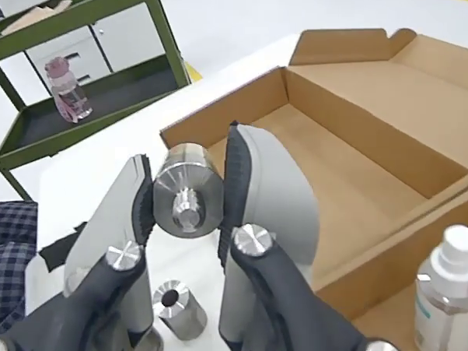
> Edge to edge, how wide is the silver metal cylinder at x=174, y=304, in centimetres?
3.4 centimetres.
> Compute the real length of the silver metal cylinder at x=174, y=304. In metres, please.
0.061 metres.
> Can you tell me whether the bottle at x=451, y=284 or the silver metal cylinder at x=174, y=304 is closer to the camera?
The bottle.
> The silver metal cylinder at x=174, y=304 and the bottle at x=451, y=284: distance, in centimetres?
22.6 centimetres.
